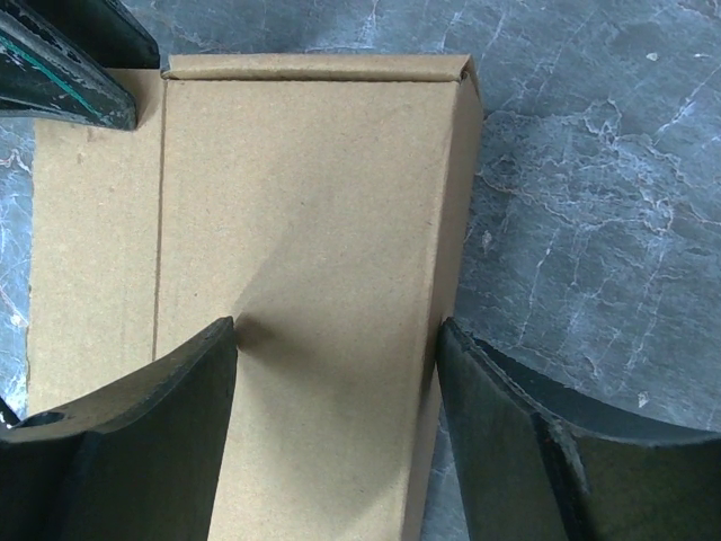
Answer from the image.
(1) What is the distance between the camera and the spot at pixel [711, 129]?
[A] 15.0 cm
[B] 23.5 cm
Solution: [A] 15.0 cm
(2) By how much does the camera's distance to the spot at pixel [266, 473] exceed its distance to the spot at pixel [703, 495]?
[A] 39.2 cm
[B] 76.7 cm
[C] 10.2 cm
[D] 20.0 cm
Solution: [C] 10.2 cm
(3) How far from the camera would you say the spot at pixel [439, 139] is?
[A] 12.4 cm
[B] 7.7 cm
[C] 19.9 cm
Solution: [A] 12.4 cm
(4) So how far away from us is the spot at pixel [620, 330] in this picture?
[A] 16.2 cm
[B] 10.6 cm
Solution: [A] 16.2 cm
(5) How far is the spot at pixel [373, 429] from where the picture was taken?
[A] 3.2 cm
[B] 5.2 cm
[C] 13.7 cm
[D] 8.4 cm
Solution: [C] 13.7 cm
